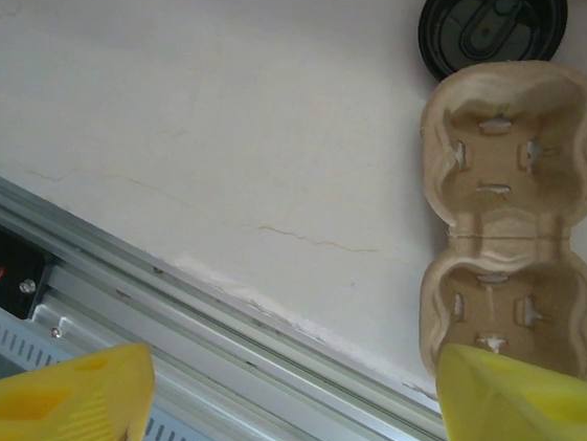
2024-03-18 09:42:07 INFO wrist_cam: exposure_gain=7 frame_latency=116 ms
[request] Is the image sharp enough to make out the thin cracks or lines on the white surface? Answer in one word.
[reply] Yes
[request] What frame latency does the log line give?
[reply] The log line gives a frame latency of 116 ms.
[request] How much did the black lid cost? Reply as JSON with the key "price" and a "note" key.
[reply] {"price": null, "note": "The photo doesn't show what the lid cost, so I can't tell."}
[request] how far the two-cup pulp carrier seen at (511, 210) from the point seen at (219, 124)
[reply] about 22.8 centimeters
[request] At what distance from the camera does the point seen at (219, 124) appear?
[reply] about 34.2 centimeters
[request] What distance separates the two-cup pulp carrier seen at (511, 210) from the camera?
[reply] about 25.7 centimeters
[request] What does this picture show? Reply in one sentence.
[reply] A brown pulp cup carrier and a round black lid sit on a white surface beside metal rails, with two yellow gripper fingers at the bottom of the view.
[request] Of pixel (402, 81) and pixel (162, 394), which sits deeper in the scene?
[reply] pixel (162, 394)
